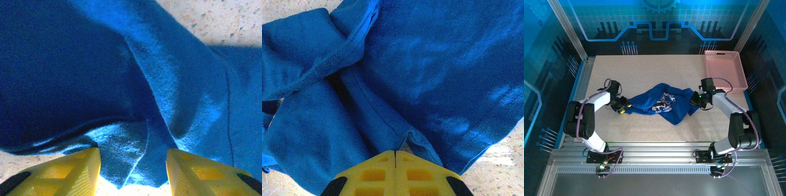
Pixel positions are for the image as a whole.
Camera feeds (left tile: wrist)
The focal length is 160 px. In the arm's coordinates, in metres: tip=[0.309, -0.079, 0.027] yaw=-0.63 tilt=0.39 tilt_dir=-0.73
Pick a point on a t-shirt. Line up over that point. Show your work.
T-shirt: pixel (163, 81)
Spot straight below the gripper: (131, 153)
Gap right in the picture: about 0.021 m
Gap up in the picture: about 0.041 m
Picture right, in the arm's axes = (cos(yaw), sin(yaw)) = (cos(-0.63), sin(-0.63)) = (0.808, -0.589)
Picture up, in the arm's axes = (-sin(yaw), cos(yaw)) = (0.589, 0.808)
Move = gap right * picture right + gap up * picture up = 0.021 * (0.808, -0.589) + 0.041 * (0.589, 0.808) = (0.041, 0.021) m
New position = tip + move = (0.309, -0.079) + (0.041, 0.021) = (0.350, -0.058) m
Distance to move = sqrt(0.041^2 + 0.021^2) = 0.046 m
Lined up already (within 0.02 m)? 0.046 >= 0.02, so no
